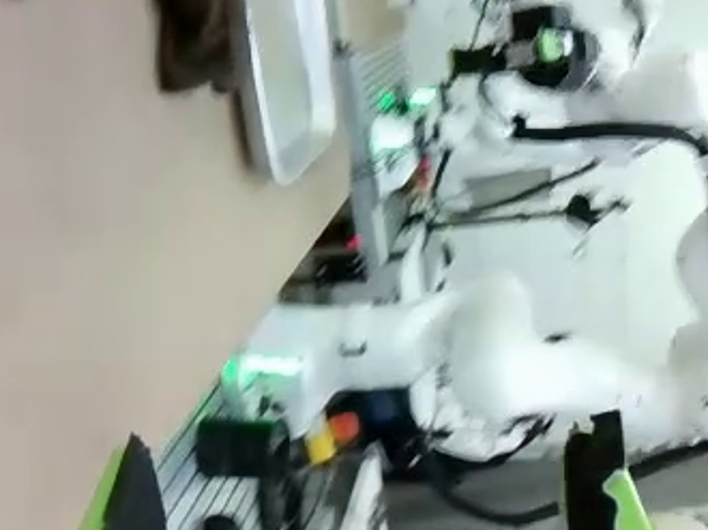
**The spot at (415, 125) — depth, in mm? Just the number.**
2297

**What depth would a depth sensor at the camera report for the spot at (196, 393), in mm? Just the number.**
601

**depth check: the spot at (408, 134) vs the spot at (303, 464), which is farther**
spot at (408, 134)

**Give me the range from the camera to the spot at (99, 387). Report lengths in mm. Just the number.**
461

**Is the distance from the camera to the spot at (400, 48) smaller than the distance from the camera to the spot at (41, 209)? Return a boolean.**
false

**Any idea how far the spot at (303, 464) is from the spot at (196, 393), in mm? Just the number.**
622

